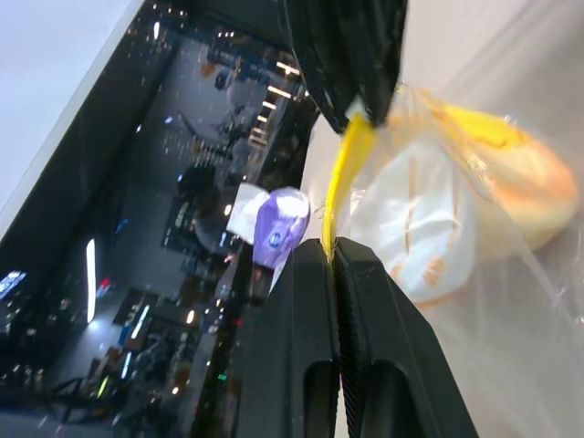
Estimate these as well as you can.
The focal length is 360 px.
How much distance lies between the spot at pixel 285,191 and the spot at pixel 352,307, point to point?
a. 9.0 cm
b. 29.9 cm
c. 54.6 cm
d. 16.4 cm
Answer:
c. 54.6 cm
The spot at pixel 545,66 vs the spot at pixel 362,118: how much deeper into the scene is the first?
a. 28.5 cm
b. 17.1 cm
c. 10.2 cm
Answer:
c. 10.2 cm
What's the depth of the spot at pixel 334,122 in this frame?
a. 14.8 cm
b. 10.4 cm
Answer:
b. 10.4 cm
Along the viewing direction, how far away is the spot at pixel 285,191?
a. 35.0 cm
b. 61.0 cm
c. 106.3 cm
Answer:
b. 61.0 cm
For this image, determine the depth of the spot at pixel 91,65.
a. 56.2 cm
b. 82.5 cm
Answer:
b. 82.5 cm
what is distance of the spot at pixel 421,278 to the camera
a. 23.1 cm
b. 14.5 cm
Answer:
b. 14.5 cm
